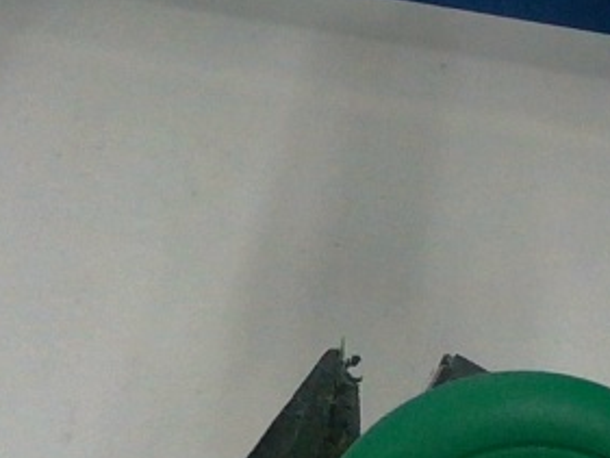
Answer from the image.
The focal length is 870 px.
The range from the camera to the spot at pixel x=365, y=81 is 41 cm.
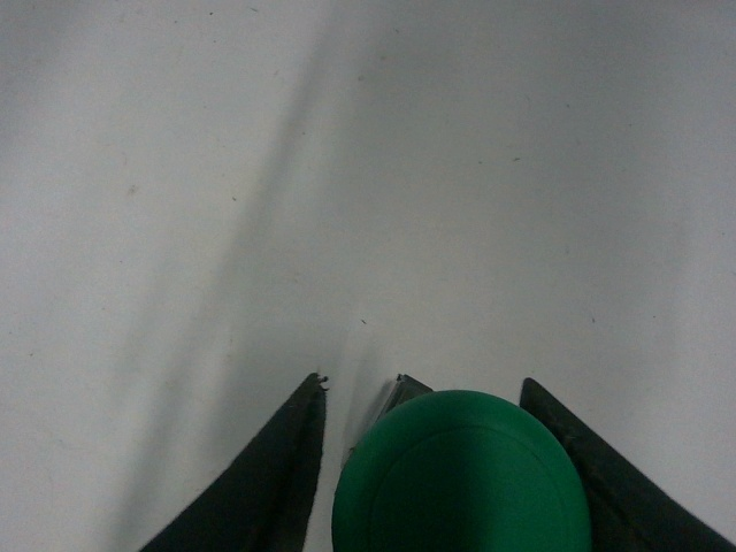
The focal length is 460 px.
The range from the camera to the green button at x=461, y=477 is 7 cm.
